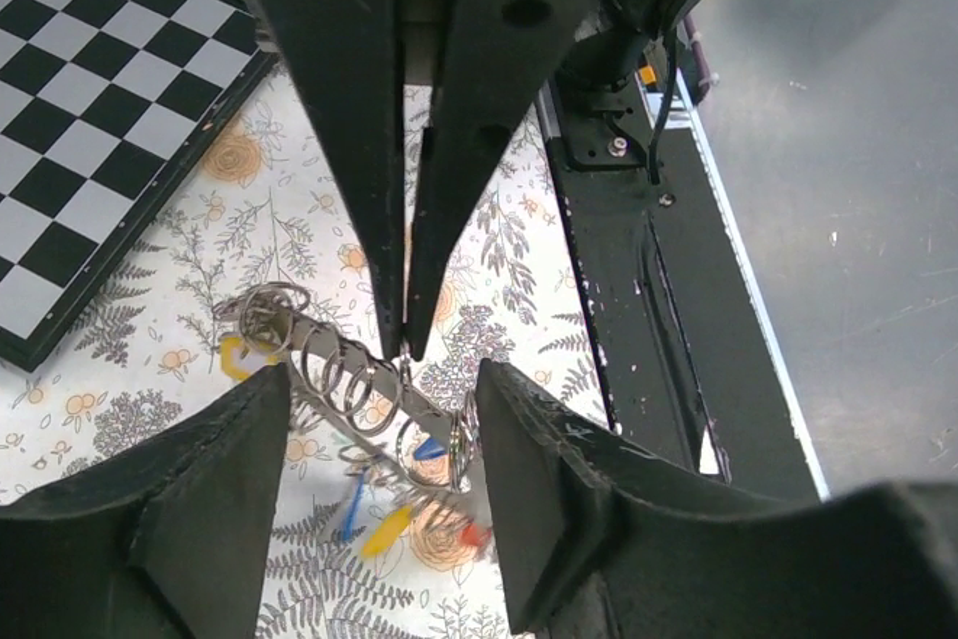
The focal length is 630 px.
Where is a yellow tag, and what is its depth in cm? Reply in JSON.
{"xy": [393, 523], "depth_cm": 34.9}
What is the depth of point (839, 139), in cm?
50.6
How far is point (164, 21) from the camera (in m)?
0.465
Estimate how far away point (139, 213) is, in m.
0.399
